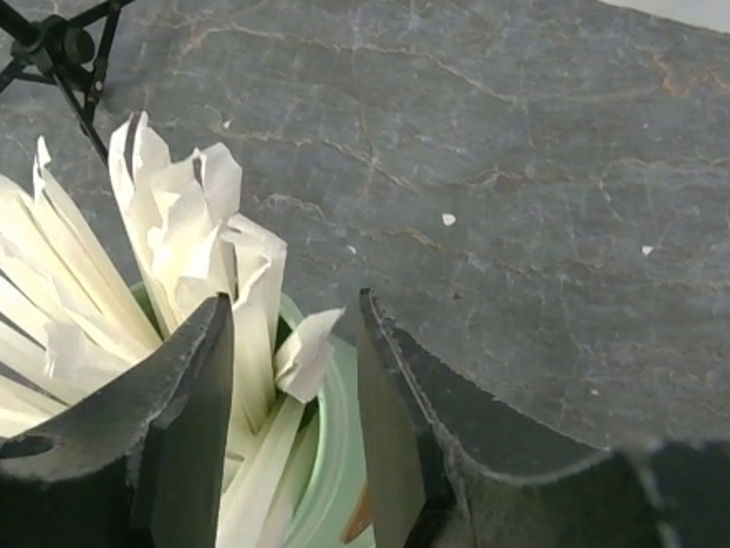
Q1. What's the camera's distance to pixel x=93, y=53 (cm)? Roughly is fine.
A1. 43

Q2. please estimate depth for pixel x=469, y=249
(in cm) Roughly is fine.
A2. 38

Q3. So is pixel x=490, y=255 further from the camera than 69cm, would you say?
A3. no

